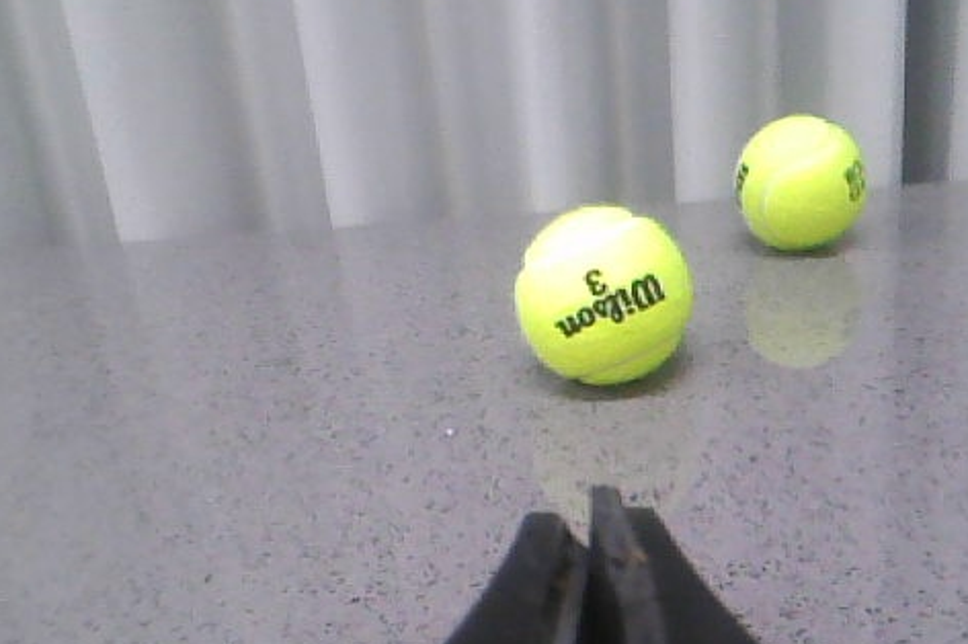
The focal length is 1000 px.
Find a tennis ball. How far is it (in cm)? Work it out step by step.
Position in the image: (603, 290)
Edge pixels: (575, 378), (631, 213)
Size in pixels = sqrt((631 - 575)^2 + (378 - 213)^2) = 174 px
Real size: about 6.6 cm
Depth = focal length * real size / size in pixels = 1000 * 6.6 / 174 = 37.9 cm
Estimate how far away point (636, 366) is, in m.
0.380
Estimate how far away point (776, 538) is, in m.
0.288
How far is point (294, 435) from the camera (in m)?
0.383
